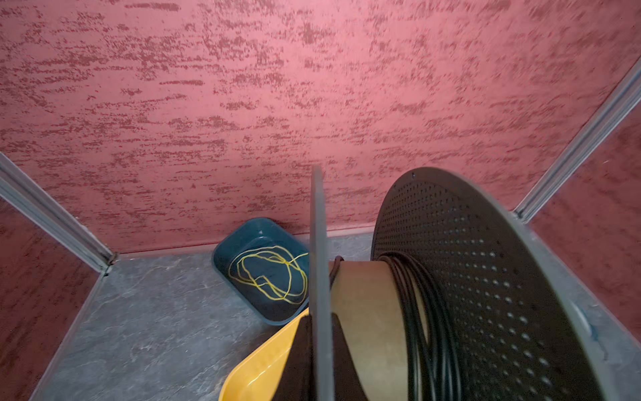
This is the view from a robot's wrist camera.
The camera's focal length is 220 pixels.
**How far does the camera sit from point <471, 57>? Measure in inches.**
14.9

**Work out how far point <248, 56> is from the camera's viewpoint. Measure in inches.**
13.2

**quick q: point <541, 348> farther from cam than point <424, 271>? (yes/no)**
No

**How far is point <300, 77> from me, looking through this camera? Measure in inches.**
14.3

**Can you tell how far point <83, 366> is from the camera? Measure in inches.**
16.7

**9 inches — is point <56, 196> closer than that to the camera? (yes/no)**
No

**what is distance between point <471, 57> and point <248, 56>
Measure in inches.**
14.3

